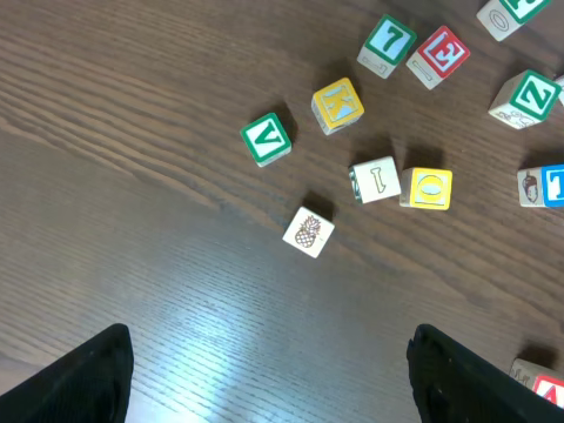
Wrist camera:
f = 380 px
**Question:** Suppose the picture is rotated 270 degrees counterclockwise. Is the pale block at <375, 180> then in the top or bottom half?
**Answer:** bottom

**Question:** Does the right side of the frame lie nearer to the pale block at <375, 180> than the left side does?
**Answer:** yes

